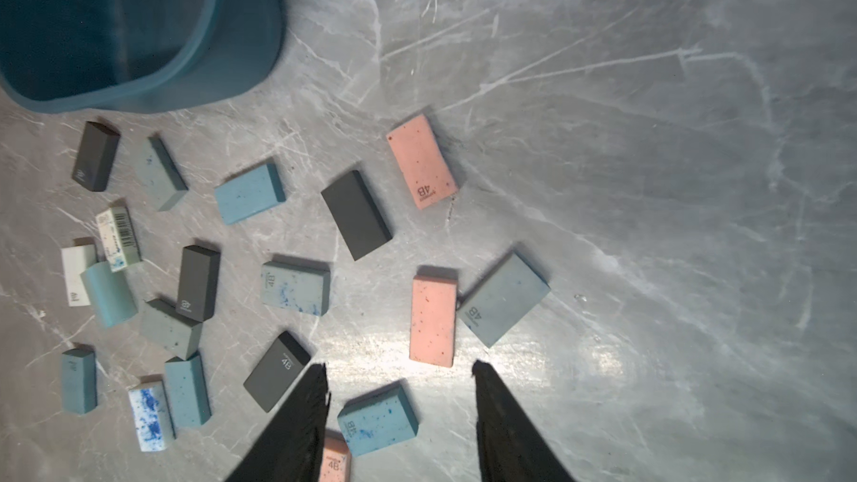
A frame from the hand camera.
After applying np.flipud to the image, which would appear lower, the pink eraser at [421, 163] or the grey-blue eraser at [513, 290]?
the pink eraser
A vertical line sweeps across the photo from left to right. Which does it reach last, the black eraser at [364, 233] or the grey-blue eraser at [513, 290]?
the grey-blue eraser
Which way, left or right, should the view swing so the shot moves off the grey-blue eraser at [513, 290] and onto the black eraser at [364, 233]?
left
